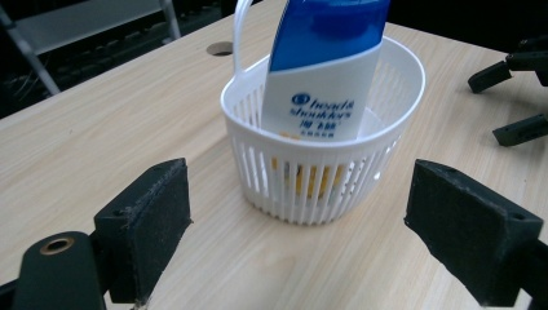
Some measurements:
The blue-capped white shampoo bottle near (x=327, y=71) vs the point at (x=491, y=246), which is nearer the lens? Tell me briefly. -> The point at (x=491, y=246).
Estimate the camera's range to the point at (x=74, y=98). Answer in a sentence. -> It's about 0.351 meters away.
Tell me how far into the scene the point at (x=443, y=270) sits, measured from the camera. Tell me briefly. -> About 0.206 meters.
